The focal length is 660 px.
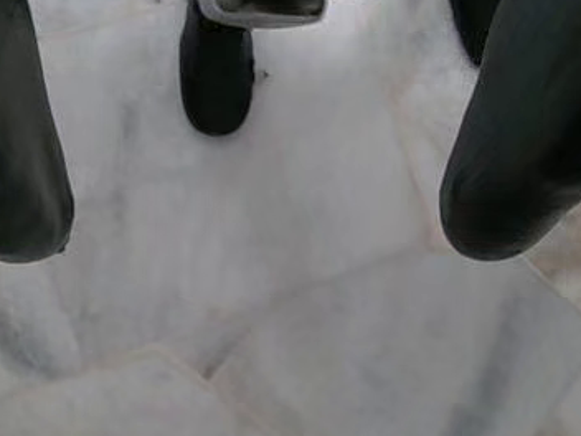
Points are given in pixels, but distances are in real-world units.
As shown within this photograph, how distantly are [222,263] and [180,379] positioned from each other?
0.411 ft

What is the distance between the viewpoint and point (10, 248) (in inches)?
3.82

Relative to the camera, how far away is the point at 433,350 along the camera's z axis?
2.329 feet

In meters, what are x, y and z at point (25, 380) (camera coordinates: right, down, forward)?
(-0.261, 0.160, 0.622)

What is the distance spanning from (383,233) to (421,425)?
21.5 cm

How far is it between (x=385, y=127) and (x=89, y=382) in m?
0.39

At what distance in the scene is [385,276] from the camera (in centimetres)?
69.5

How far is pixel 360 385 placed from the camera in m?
0.69

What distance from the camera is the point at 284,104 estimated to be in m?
0.67

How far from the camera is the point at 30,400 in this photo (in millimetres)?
623

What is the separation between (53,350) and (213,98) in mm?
291

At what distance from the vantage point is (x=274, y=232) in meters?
0.67

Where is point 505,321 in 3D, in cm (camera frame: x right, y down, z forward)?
(23.5, 11.3, 72.7)

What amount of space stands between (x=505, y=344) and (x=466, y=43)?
0.32m

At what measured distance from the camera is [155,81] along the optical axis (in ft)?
2.09

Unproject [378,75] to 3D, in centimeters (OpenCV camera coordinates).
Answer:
(8.8, -14.3, 68.5)

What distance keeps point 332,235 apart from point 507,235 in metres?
0.58

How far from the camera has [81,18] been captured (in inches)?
24.42
